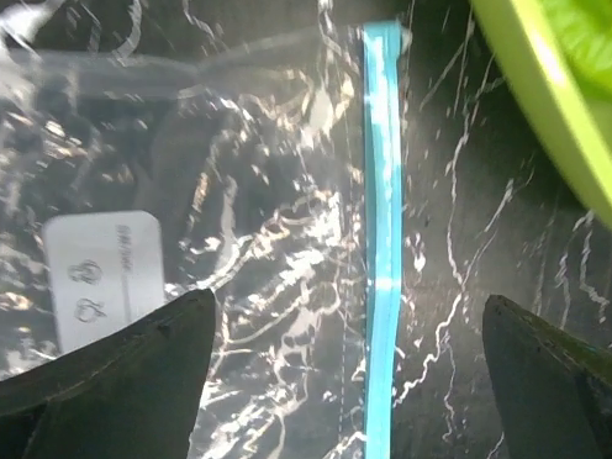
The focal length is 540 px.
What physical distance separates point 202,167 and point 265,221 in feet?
0.12

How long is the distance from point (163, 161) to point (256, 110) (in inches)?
1.79

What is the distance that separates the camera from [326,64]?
0.23 m

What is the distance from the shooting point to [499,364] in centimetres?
12.8

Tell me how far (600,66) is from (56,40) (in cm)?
21.7

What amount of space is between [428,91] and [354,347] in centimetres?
12.8

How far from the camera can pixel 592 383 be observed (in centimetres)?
8.1

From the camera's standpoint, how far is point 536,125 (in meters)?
0.21

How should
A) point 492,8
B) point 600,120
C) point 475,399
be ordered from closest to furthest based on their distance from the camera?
point 492,8
point 600,120
point 475,399

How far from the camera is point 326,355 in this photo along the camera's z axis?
26.4 centimetres

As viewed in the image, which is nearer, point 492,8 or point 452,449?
point 492,8

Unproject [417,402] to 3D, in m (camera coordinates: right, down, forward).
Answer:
(0.059, 0.092, 0.275)

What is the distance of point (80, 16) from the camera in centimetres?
22.2

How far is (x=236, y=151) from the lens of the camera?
23.9cm

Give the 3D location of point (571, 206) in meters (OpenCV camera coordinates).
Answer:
(0.137, -0.012, 0.262)

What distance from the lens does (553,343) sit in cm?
10.1

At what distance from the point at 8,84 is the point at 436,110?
7.10 inches

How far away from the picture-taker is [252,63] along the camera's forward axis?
0.23 metres

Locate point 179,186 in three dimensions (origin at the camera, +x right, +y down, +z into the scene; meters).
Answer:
(-0.054, -0.018, 0.240)

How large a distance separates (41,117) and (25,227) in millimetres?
47

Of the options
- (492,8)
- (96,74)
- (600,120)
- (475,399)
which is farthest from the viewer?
(475,399)

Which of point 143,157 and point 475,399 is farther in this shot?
point 475,399

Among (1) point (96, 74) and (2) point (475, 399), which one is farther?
(2) point (475, 399)
